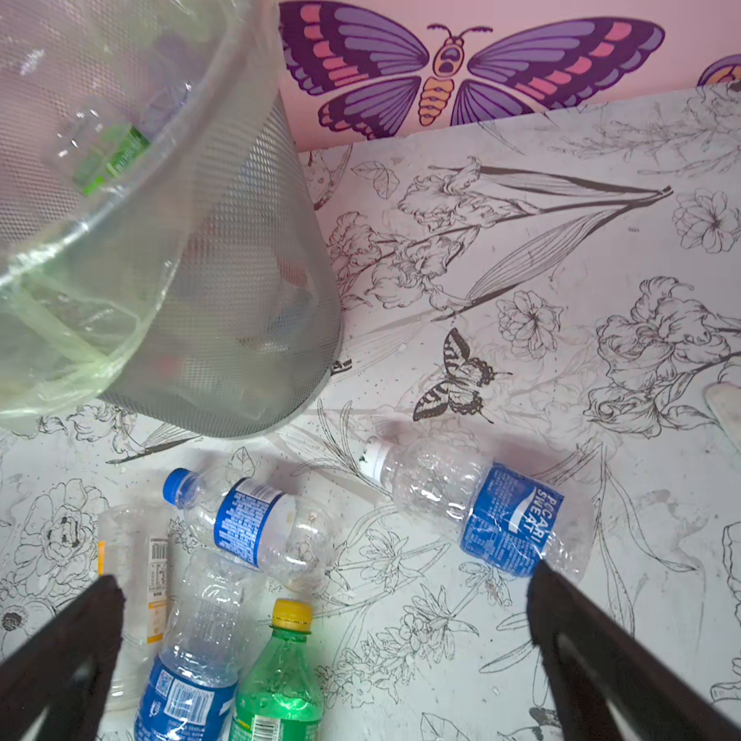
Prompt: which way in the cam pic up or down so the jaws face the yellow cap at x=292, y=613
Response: down

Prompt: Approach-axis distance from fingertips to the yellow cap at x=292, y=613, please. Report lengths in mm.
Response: 135

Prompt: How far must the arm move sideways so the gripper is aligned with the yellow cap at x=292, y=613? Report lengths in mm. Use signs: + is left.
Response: +25

